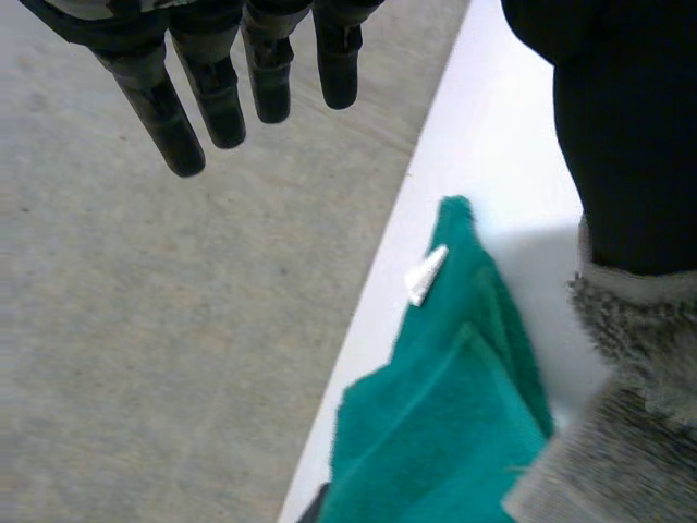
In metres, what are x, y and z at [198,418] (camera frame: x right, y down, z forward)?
(-0.173, 0.176, 0.488)

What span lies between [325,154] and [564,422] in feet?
1.375

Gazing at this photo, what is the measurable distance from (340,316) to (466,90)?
0.958 ft

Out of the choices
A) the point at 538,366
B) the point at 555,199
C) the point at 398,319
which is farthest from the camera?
the point at 398,319

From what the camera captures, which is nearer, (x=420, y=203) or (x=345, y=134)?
(x=420, y=203)

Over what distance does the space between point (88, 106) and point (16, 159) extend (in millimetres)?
91

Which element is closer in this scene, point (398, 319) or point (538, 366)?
point (538, 366)

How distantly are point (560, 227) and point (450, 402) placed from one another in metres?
0.107

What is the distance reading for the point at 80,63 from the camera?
0.454 m

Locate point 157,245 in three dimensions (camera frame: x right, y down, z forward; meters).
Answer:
(-0.214, -0.022, 0.475)

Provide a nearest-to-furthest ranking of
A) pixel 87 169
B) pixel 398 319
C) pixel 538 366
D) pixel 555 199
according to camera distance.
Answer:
pixel 538 366 < pixel 555 199 < pixel 398 319 < pixel 87 169

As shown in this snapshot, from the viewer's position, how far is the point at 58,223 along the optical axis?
0.450 meters

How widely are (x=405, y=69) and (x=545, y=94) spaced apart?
0.994ft

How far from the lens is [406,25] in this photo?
0.549m

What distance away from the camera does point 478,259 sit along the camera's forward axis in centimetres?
26.3

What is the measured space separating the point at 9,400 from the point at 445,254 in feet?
1.534

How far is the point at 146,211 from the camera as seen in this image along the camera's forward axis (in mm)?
472

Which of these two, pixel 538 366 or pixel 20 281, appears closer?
pixel 538 366

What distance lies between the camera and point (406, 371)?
0.885 feet

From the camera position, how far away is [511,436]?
154 mm

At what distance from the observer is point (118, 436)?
46.7 centimetres

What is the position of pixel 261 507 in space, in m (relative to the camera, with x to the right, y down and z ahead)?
(-0.105, 0.289, 0.506)

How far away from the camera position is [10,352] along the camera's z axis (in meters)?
0.439
